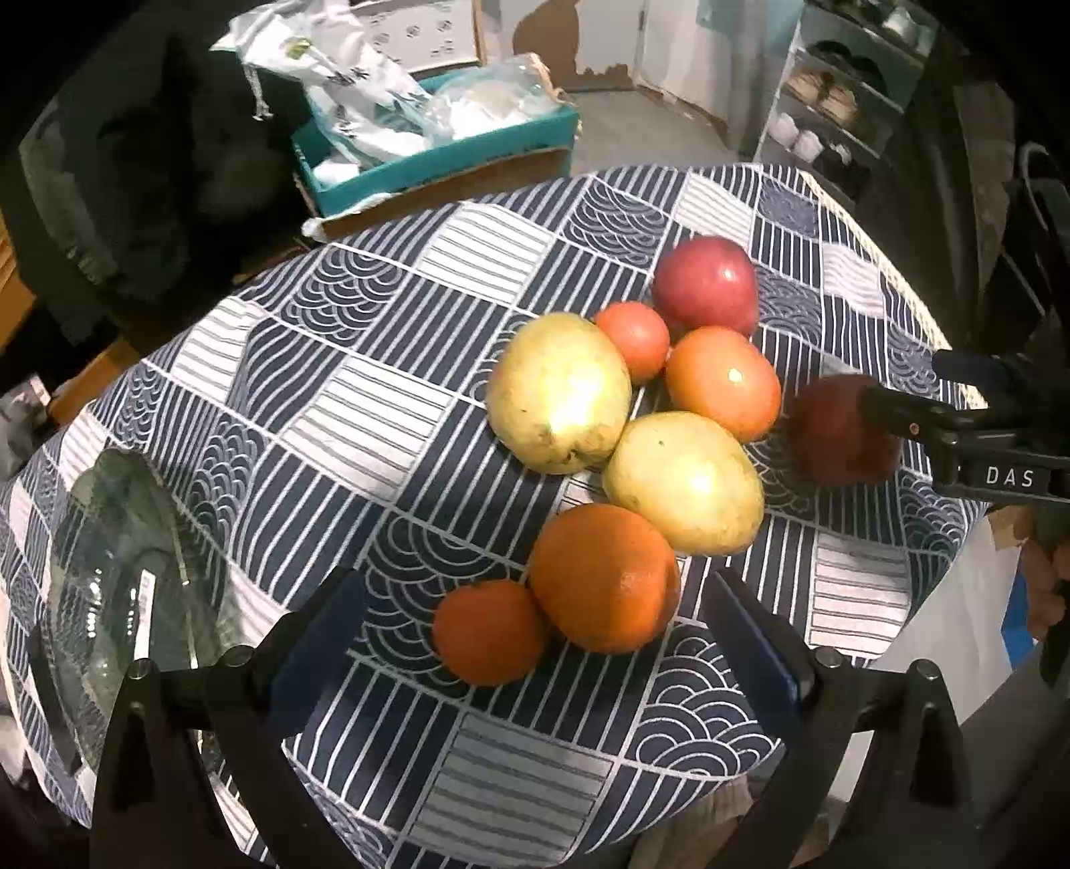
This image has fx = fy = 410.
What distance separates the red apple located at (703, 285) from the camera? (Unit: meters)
0.197 meters

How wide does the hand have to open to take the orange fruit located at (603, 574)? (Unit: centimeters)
5.2 centimeters

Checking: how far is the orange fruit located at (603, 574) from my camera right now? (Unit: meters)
0.137 meters

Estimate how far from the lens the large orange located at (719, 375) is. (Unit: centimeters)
17.7 centimeters

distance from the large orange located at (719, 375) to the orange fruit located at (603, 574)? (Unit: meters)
0.109 meters

